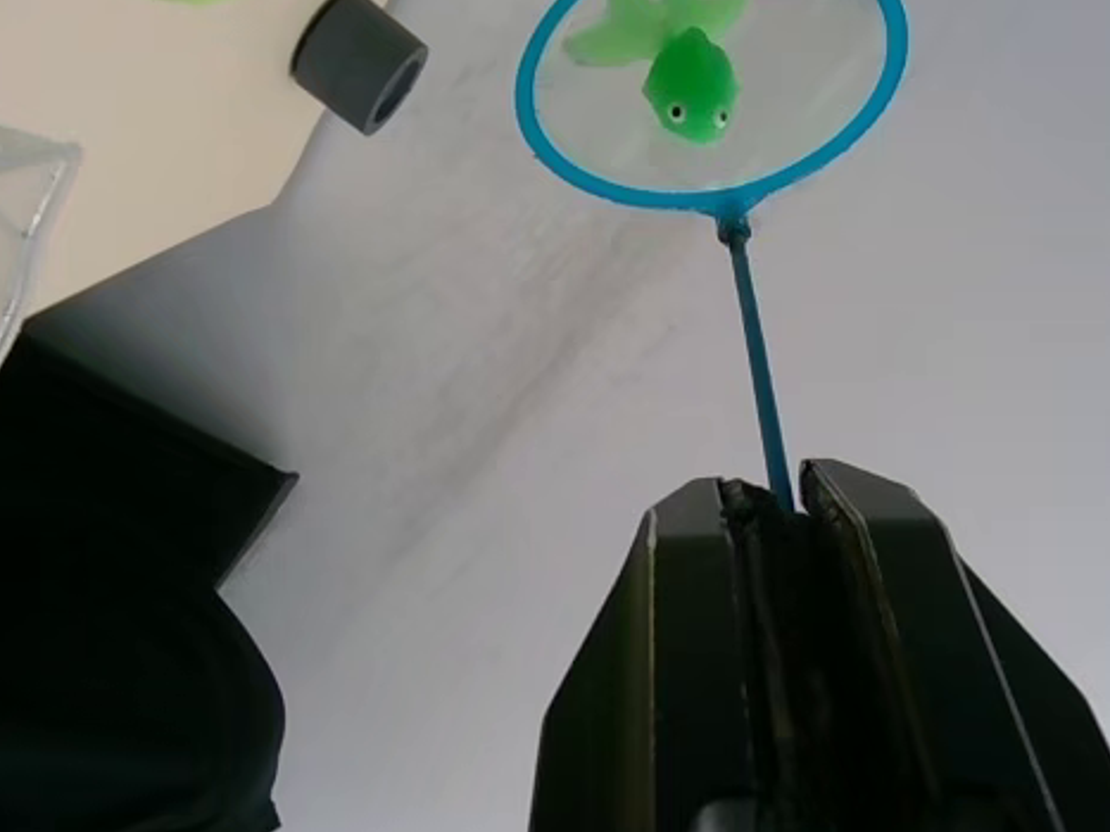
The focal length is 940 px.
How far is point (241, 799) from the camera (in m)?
0.732
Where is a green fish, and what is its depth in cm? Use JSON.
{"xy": [685, 74], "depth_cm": 18.1}
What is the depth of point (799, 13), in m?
0.178
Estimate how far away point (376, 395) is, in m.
0.824
